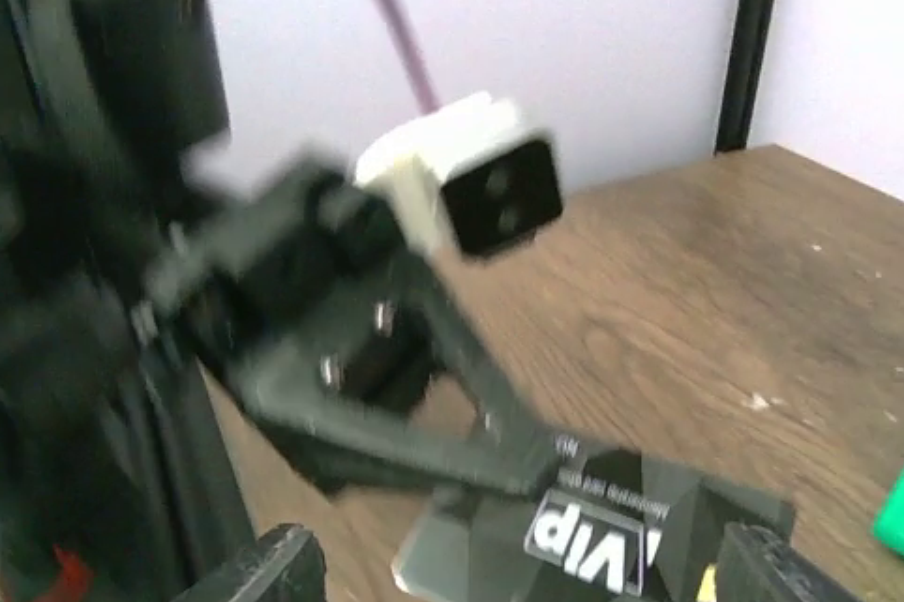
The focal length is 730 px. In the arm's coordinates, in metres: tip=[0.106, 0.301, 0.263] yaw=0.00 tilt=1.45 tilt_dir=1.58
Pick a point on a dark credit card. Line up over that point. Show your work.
Dark credit card: at (587, 542)
Where the gripper would land: below the image
Offset right in the image ≈ 0.015 m
Offset up in the image ≈ 0.057 m
Image right, in the arm's axes = (cos(yaw), sin(yaw)) = (cos(0.00), sin(0.00)) = (1.000, 0.000)
Image up, in the arm's axes = (-sin(yaw), cos(yaw)) = (0.000, 1.000)
Move = offset right × image right + offset up × image up = 0.015 × (1.000, 0.000) + 0.057 × (0.000, 1.000) = (0.015, 0.057) m
Goal = tip + move = (0.106, 0.301) + (0.015, 0.057) = (0.121, 0.358) m
Distance to move = √(0.015² + 0.057²) = 0.059 m
Lined up to begin with (within 0.02 m)? 0.059 ≥ 0.02, so no
